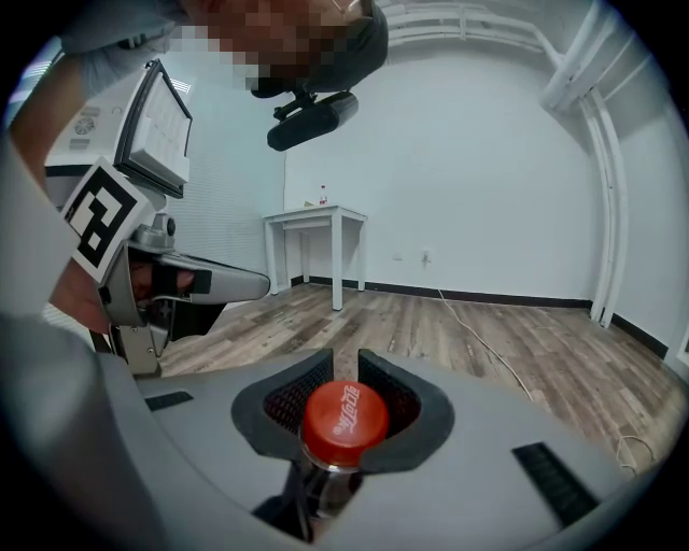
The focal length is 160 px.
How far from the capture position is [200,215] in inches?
35.19

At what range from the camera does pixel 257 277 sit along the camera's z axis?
14.0cm

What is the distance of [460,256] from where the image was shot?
1.219 metres

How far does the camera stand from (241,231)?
1.222 m

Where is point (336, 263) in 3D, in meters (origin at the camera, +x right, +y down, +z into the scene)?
(-0.066, -0.054, 1.107)

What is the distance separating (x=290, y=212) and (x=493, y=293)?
1.844 metres

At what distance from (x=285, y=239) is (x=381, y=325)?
130.4 centimetres

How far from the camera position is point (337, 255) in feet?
3.602

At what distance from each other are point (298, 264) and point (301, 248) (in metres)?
0.197

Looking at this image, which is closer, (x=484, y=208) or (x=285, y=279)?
(x=484, y=208)

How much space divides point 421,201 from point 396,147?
568mm

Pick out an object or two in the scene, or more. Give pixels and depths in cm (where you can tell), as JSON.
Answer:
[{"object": "plain white wall", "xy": [486, 161]}, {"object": "red cap", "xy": [342, 421]}, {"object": "white table", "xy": [337, 258], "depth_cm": 110.2}, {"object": "small bottle", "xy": [322, 196], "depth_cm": 131.1}, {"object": "dark baseboard", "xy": [486, 293], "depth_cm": 115.6}, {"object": "pale cable", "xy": [491, 349]}]

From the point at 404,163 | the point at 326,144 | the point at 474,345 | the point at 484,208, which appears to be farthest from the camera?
the point at 326,144

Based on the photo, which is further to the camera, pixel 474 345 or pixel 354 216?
pixel 354 216

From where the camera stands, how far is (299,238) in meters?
1.843

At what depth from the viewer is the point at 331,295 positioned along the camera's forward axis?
1495 mm

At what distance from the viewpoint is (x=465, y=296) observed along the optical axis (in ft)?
4.077

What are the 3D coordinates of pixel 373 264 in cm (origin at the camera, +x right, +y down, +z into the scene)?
(26.8, -6.7, 159.2)
